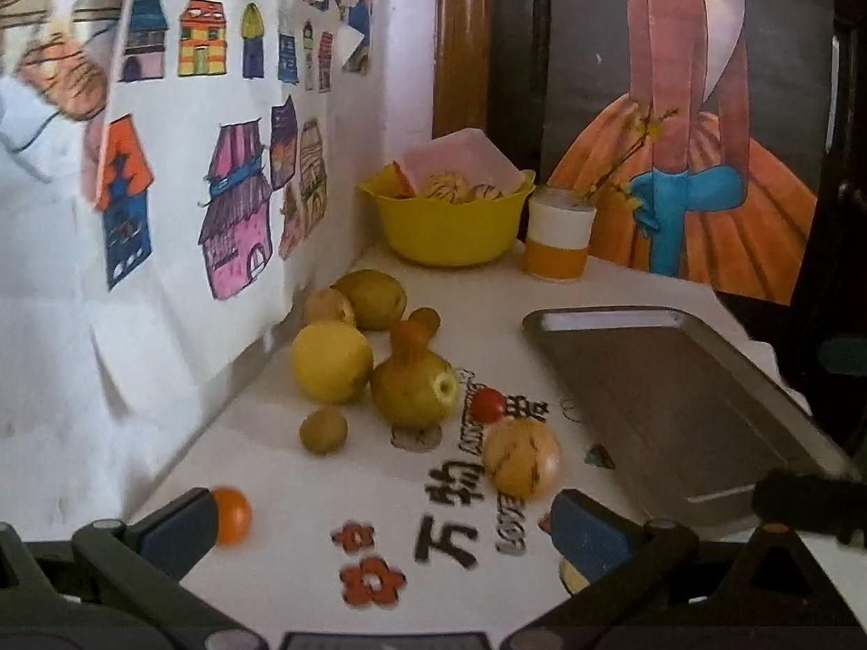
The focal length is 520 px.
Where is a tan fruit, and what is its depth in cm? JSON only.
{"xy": [331, 353], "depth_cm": 33.9}
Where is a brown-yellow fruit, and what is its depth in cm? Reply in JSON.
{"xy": [378, 300], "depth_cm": 44.3}
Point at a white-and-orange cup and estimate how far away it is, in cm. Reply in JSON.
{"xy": [560, 221], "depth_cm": 56.1}
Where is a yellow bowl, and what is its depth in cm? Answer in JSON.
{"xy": [428, 230], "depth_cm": 56.4}
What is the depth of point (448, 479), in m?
0.30
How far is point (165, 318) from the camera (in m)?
0.26
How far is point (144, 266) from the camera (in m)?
0.24
